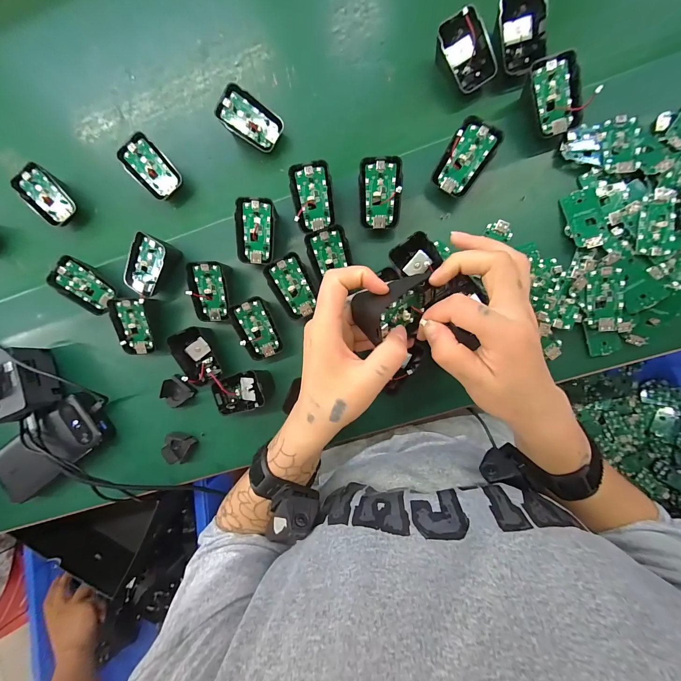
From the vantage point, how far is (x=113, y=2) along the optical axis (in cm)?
40.7

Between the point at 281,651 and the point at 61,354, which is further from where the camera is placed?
the point at 61,354

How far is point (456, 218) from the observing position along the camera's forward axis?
1.140ft

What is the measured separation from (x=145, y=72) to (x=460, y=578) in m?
0.632

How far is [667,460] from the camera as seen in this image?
65.7 cm

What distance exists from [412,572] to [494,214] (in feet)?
1.137

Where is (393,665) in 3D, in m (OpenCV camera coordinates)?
(0.027, 0.164, 0.156)

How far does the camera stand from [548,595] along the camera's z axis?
17.8 cm

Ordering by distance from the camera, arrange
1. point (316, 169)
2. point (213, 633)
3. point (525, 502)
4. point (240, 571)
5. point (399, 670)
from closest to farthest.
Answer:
1. point (399, 670)
2. point (213, 633)
3. point (525, 502)
4. point (240, 571)
5. point (316, 169)

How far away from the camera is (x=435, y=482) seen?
32.0 cm

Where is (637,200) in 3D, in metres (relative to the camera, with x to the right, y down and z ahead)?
(0.296, -0.140, 0.309)

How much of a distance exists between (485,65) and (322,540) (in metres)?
0.487

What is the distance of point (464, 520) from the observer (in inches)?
9.21

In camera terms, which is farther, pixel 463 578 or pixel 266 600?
pixel 266 600

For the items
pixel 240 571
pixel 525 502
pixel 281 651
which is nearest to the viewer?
pixel 281 651

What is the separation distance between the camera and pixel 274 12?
14.79 inches

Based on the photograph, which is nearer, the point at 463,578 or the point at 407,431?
the point at 463,578

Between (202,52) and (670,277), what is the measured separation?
0.594 meters

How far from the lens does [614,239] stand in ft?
1.041

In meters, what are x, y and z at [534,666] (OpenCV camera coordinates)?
(0.093, 0.155, 0.147)

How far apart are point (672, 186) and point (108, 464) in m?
0.704

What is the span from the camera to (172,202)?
39.4 cm

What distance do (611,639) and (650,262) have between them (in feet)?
1.060
